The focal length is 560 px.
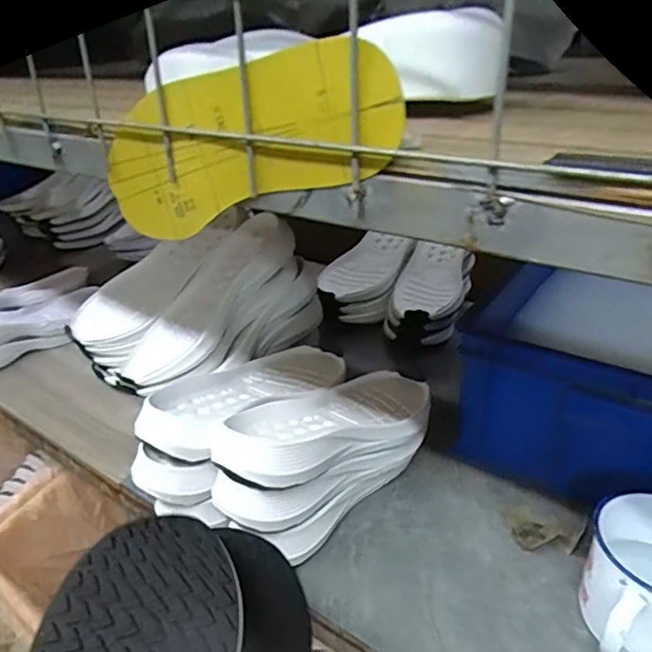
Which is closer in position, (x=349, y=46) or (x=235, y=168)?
(x=349, y=46)

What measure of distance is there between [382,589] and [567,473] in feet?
0.750

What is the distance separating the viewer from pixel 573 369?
52.7cm

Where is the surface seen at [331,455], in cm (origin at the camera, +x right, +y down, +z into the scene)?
(0.5, 11.7, 50.9)

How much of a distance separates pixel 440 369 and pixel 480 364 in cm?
29.2

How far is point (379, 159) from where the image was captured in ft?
0.844

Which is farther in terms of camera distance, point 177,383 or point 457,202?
point 177,383

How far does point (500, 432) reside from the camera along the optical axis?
603 mm

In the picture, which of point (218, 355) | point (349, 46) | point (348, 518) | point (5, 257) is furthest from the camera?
point (5, 257)

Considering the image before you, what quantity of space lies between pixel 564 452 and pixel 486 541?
4.82 inches

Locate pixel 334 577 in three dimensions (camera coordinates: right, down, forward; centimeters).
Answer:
(0.8, 23.1, 51.4)

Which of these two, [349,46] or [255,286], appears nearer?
[349,46]

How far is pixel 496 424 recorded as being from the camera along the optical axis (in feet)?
1.972

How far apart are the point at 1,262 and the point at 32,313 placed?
0.339m

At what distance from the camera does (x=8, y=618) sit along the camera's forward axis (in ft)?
3.350

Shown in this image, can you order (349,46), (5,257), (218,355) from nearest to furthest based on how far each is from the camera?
(349,46), (218,355), (5,257)

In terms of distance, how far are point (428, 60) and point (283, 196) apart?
12.1 cm

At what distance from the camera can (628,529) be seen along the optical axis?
47.5cm

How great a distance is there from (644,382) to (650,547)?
0.461ft

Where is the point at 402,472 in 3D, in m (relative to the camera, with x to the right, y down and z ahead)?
(0.085, 0.163, 0.623)

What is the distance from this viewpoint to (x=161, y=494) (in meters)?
0.525

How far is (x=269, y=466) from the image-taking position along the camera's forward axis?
1.535ft

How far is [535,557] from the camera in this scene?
52.3 centimetres
